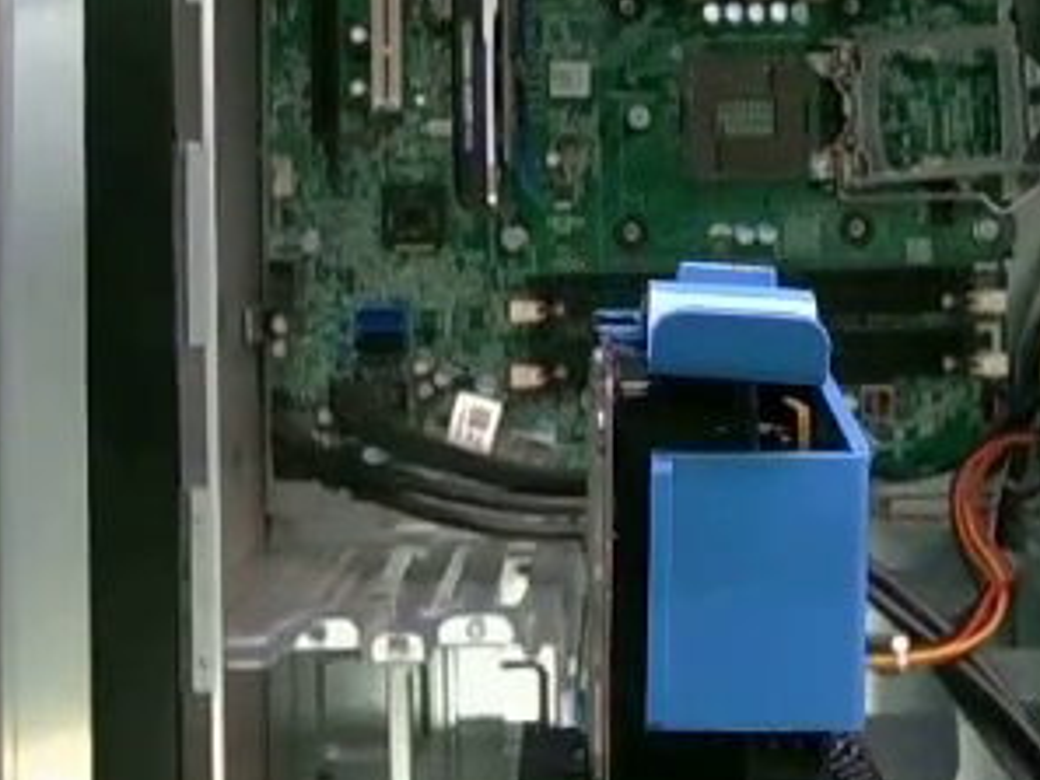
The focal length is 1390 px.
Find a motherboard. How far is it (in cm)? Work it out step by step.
Location: (607, 26)
Endpoints: (268, 60), (1031, 102)
Apparent size = √((1031 − 268)² + (102 − 60)²) = 764 px
True size ≈ 24.7 cm
Distance from the camera = focal length × true size / apparent size = 1390 × 24.7 / 764 = 44.9 cm
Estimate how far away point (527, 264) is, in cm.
45.6
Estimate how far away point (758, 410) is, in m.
0.133
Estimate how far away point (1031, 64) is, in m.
0.438
